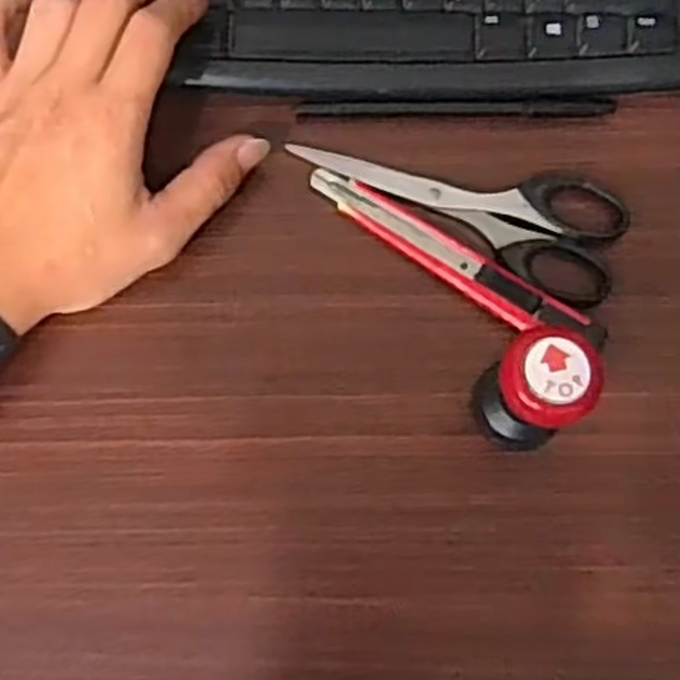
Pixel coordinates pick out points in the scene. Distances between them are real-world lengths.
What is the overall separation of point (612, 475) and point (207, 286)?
189mm

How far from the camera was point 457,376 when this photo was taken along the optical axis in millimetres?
404

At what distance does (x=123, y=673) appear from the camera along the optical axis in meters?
0.385

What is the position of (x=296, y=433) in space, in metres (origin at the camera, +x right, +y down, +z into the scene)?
(-0.018, 0.039, 0.403)

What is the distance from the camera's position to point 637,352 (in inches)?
16.03

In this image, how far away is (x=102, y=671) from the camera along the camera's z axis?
0.385m

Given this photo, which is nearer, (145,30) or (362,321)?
(145,30)

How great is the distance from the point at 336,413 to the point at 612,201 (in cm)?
15.7

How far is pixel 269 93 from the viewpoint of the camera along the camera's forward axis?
42.9cm

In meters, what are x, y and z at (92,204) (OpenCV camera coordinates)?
(-0.099, -0.054, 0.372)

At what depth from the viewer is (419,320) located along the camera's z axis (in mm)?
408

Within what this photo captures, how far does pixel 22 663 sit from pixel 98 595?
37mm

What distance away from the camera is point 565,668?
1.255ft

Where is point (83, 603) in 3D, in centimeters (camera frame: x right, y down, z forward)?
(-10.3, 10.5, 39.0)

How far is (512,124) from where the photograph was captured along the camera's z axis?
426 mm

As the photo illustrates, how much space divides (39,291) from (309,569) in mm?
156

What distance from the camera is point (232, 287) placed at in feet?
1.346

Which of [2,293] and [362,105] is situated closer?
[2,293]

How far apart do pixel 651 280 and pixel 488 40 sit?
13.2 cm

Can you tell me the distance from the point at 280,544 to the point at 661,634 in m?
0.156
